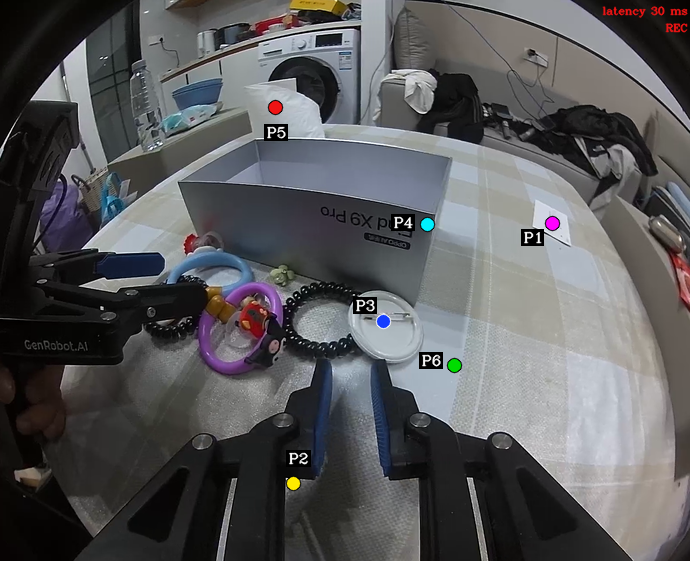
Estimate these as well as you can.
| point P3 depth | 14 cm |
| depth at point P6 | 13 cm |
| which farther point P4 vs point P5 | Point P5 |
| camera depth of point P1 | 23 cm |
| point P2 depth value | 9 cm |
